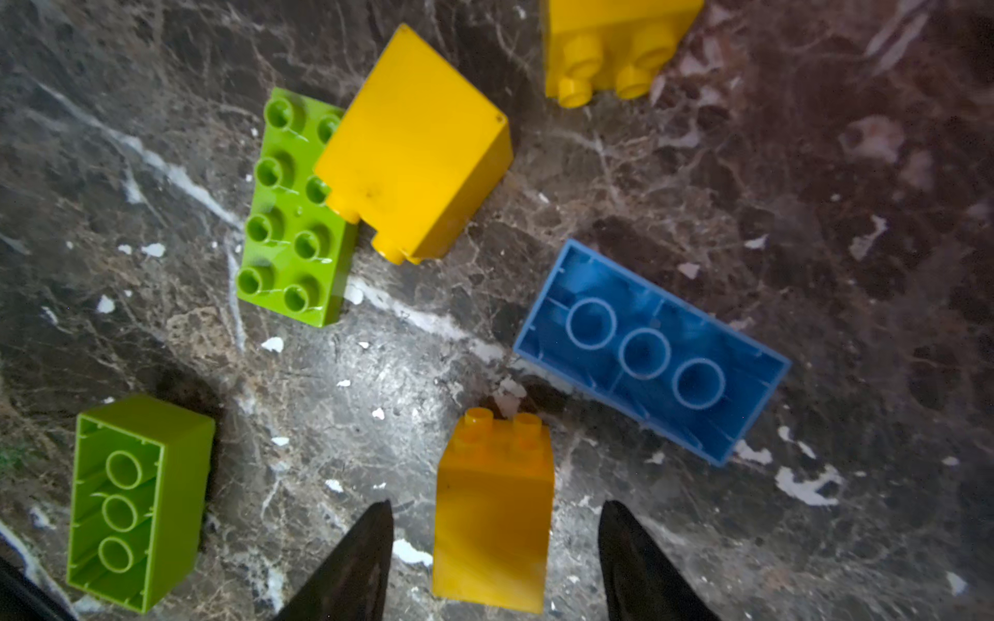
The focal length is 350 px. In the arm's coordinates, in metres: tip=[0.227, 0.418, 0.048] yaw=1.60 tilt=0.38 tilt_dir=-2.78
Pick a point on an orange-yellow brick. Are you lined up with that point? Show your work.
Orange-yellow brick: at (493, 511)
Spot straight below the gripper: (489, 519)
Gap right in the image ≈ 0.000 m
Gap up in the image ≈ 0.003 m
Image right, in the arm's axes = (cos(yaw), sin(yaw)) = (cos(1.60), sin(1.60)) = (-0.029, 1.000)
Image up, in the arm's axes = (-sin(yaw), cos(yaw)) = (-1.000, -0.029)
Move = gap right × image right + gap up × image up = 0.000 × (-0.029, 1.000) + 0.003 × (-1.000, -0.029) = (-0.003, 0.000) m
Goal = tip + move = (0.227, 0.418) + (-0.003, 0.000) = (0.224, 0.418) m
Distance to move = √((-0.003)² + 0.000²) = 0.003 m
Lined up (within 0.02 m)? 0.003 < 0.02, so yes
